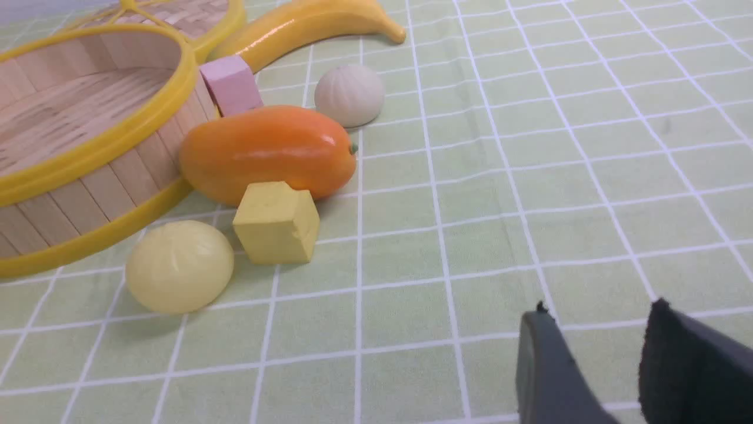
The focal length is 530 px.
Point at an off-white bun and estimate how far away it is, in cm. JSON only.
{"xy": [349, 93], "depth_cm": 39.9}
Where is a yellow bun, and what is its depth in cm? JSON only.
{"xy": [181, 259], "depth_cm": 29.1}
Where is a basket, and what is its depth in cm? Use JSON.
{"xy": [106, 98], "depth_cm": 44.0}
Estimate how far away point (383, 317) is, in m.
0.28
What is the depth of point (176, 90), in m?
0.35
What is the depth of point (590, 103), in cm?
38.8
